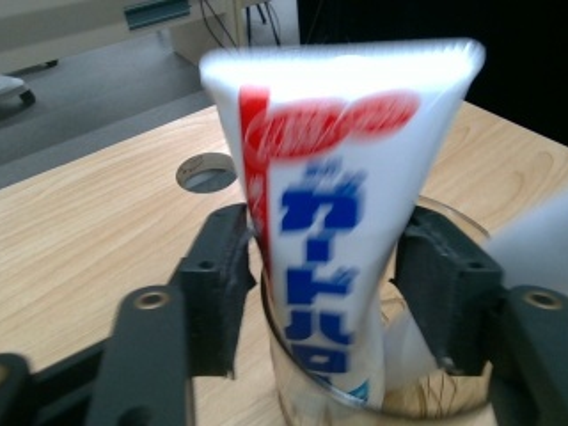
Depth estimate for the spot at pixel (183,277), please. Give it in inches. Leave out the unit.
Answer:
2.8
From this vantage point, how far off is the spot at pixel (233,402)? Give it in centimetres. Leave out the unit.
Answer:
18.2
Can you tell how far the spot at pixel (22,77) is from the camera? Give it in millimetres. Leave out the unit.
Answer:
1593
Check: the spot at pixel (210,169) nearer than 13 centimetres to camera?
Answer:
No
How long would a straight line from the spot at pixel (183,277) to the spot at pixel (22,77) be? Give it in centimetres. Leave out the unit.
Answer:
194.9
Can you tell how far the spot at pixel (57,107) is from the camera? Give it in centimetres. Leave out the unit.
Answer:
143.7
